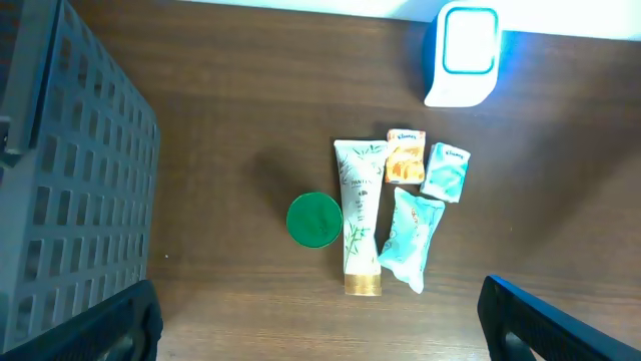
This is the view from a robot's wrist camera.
If the camera pans right, does the scanner at x=461, y=54 leave the frame earlier or later than whatever is at the centre right now?
Answer: Later.
If the grey crate at x=70, y=202 were pushed to the left in the image, would it end up nearer the photo's centre?
Answer: No.
